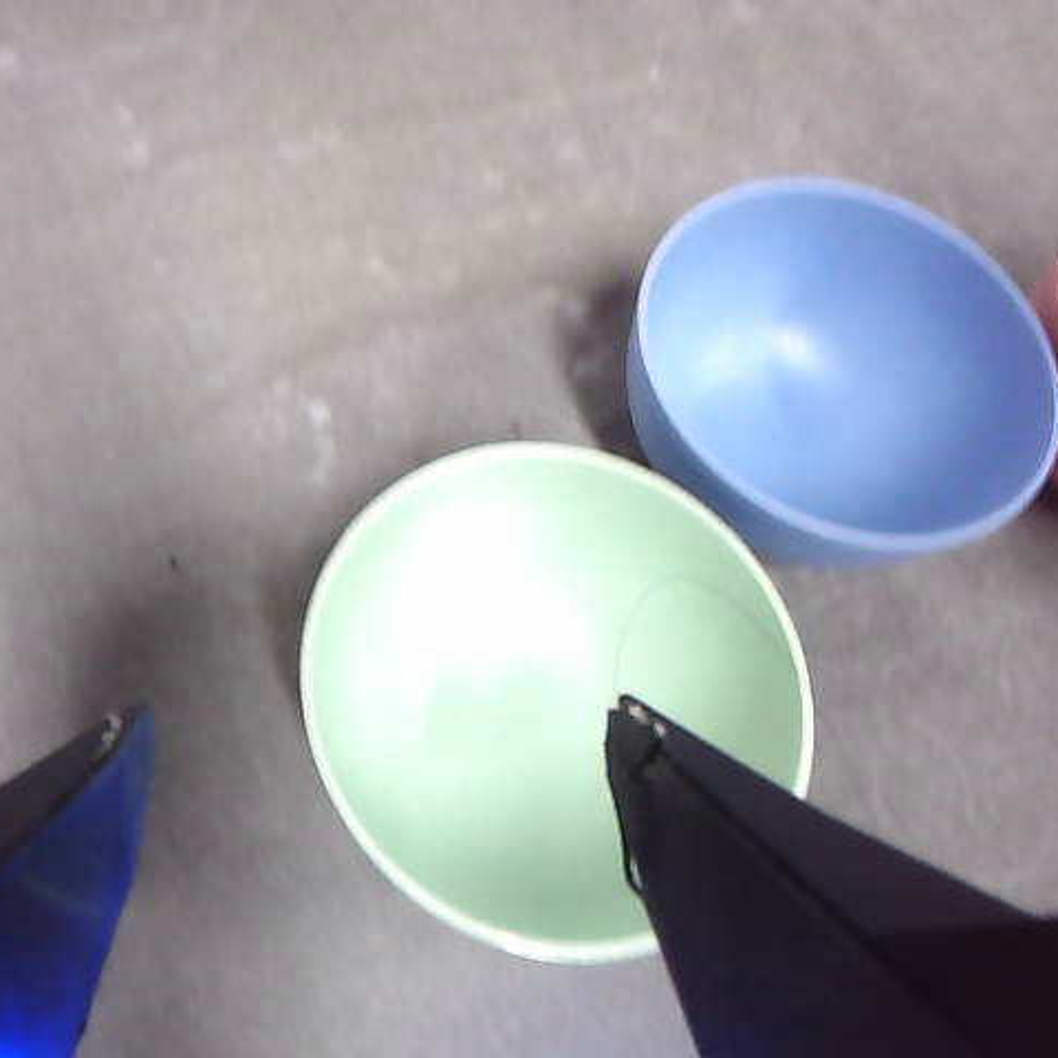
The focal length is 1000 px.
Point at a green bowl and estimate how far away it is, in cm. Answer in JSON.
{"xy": [514, 585], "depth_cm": 36.4}
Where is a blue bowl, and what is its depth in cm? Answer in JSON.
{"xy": [843, 373], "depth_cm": 41.4}
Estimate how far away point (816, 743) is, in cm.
36.7
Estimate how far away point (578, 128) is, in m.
0.489
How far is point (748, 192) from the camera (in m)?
0.387
